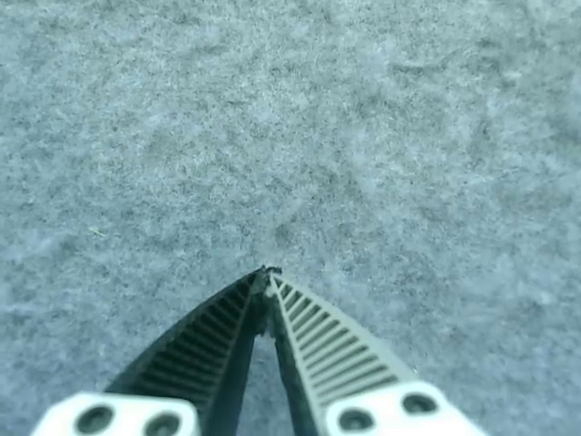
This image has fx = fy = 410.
(1) Which of pixel (430, 59) and pixel (497, 422) is at the greater distance from the camera? Use a full sentence.
Solution: Of pixel (430, 59) and pixel (497, 422), the more distant from the viewpoint is pixel (430, 59).
(2) the depth at pixel (218, 185) (mm)? Use a full sentence.
Solution: Pixel (218, 185) lies at roughly 153 mm from the camera.
(3) Would you say pixel (550, 222) lies more than 200 mm from where the camera is? Write 1 for yes and 0 for no.
Solution: 0
(4) Pixel (474, 225) is how far from pixel (420, 276) (mm)? Use a full sentence.
Solution: Measured point to point, pixel (420, 276) and pixel (474, 225) are 28 mm apart.
(5) What's the z-distance of pixel (321, 94) from the camera (mm)? Use a full sentence.
Solution: From where the picture was taken, pixel (321, 94) is about 160 mm away.
